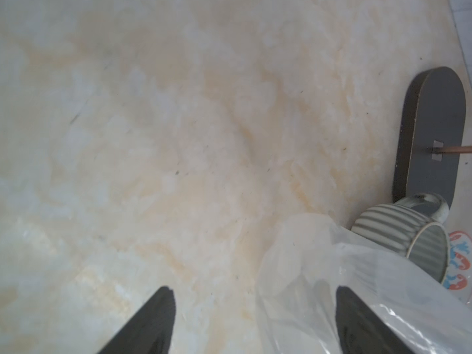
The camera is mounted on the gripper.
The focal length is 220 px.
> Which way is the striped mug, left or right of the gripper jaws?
Right
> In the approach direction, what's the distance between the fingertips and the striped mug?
Around 10.4 cm
